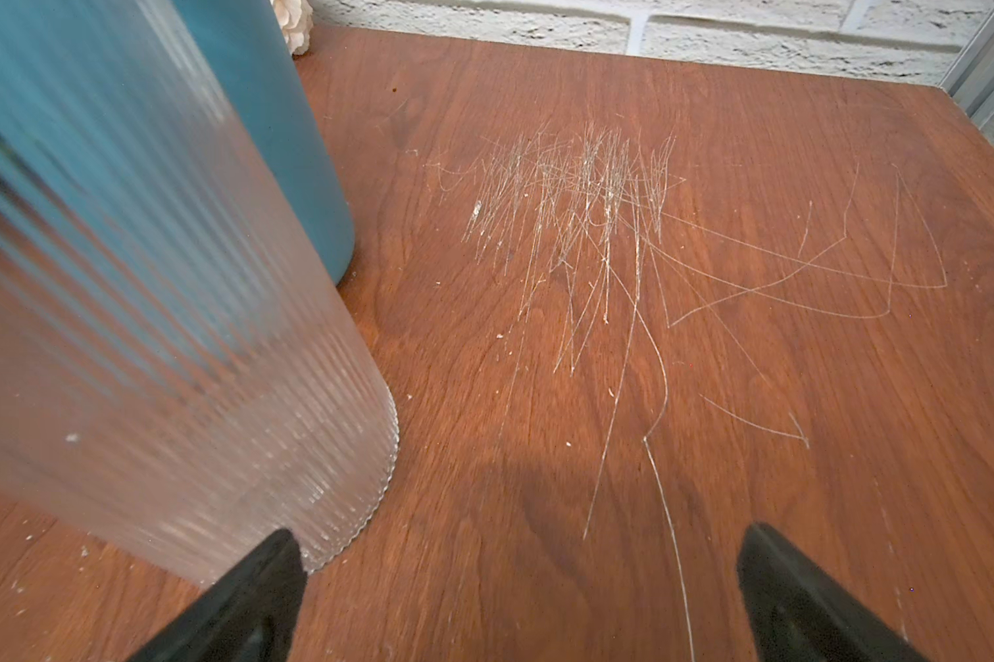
Left or right: where is the white flower relative to the jaws? Answer in a sentence.
For alignment with the white flower, the direction of travel is left.

How deep is the white flower relative to the fingertips, in the gripper's pointing direction? Answer in a sentence.
Counting only the direction the gripper points, the white flower is ahead of the jaw tips by 12.9 inches.

Looking at the wrist camera feed, what's the up/down separation between the white flower and the gripper's pointing line? Answer in a sentence.
Measured in the wrist cam image, the white flower's vertical distance from the end effector's aim line is 4.7 inches up.

